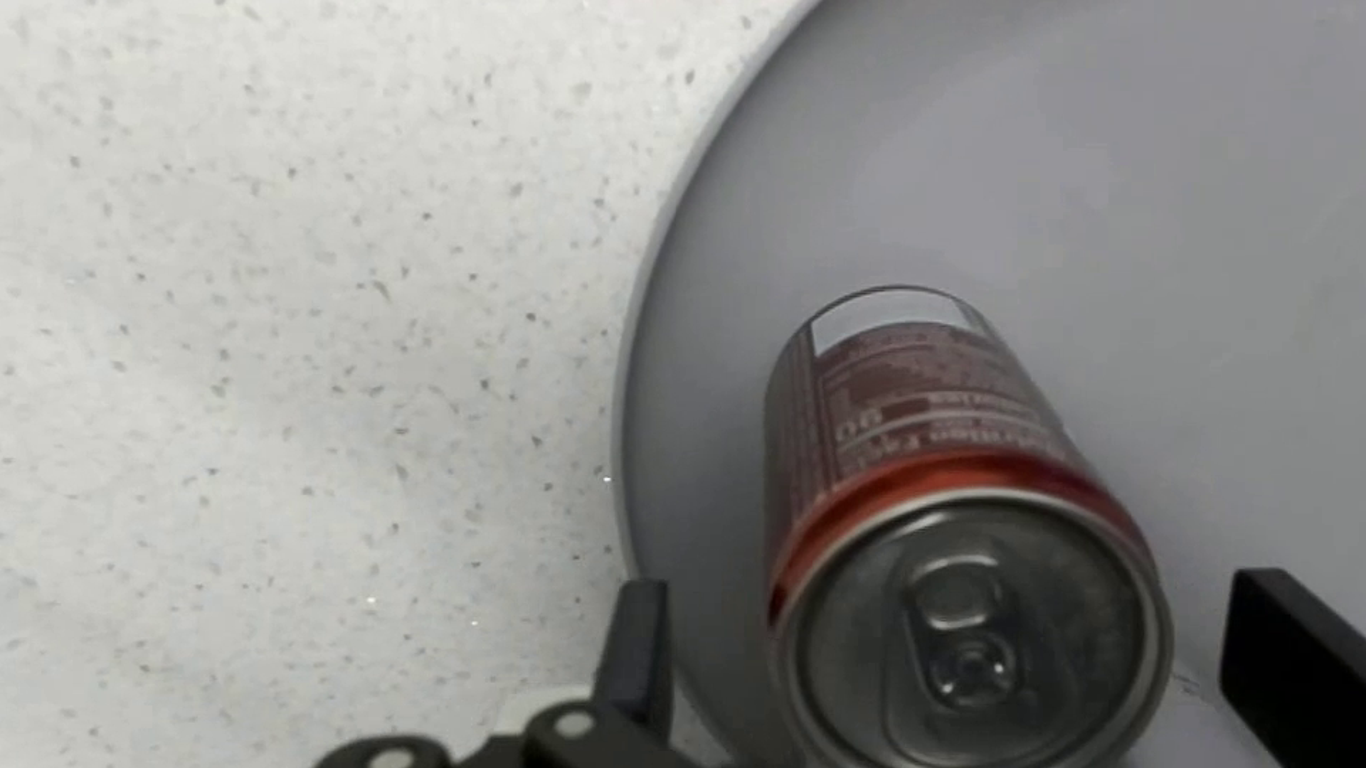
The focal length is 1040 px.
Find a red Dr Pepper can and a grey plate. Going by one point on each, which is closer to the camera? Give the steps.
Red Dr Pepper can: at (968, 606), depth ≈ 14.1 cm
Grey plate: at (1285, 208), depth ≈ 22.0 cm
Comparison: 14.1 < 22.0
Answer: red Dr Pepper can
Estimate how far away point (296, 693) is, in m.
0.269
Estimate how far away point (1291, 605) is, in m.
0.143
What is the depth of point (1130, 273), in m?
0.225
